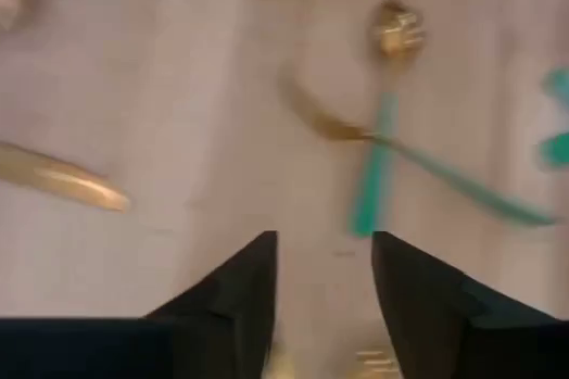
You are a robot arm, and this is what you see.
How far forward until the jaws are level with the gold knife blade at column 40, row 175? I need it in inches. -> ~3.5in
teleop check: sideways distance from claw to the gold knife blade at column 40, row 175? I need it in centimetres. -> left by 15.4cm
